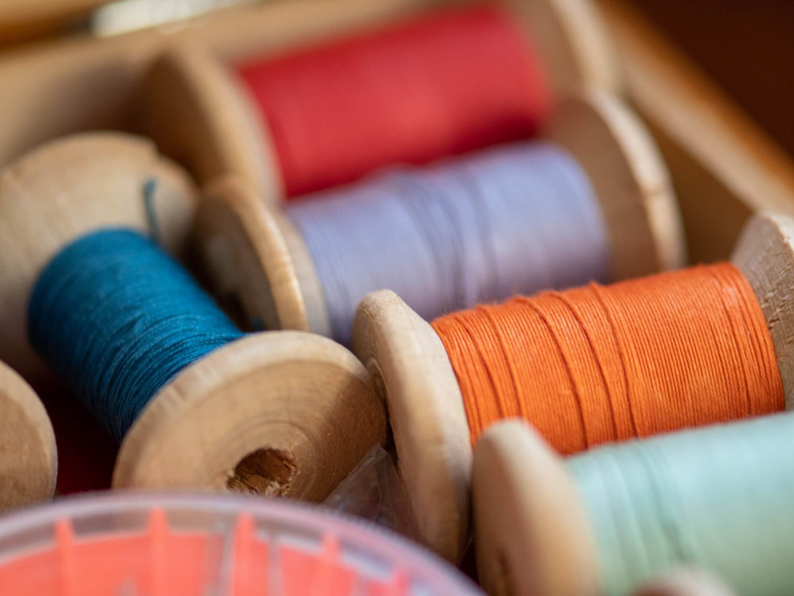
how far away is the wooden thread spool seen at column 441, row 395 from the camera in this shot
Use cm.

11cm.

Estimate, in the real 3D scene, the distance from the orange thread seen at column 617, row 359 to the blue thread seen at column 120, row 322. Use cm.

4cm.

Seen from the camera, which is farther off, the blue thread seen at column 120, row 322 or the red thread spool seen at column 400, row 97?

The red thread spool.

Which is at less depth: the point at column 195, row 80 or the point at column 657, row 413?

The point at column 657, row 413.

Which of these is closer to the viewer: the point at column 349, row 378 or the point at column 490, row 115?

The point at column 349, row 378.

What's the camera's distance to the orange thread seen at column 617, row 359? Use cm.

12cm.

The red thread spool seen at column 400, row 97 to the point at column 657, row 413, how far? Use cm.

5cm.

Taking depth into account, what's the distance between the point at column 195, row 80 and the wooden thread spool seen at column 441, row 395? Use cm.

5cm.

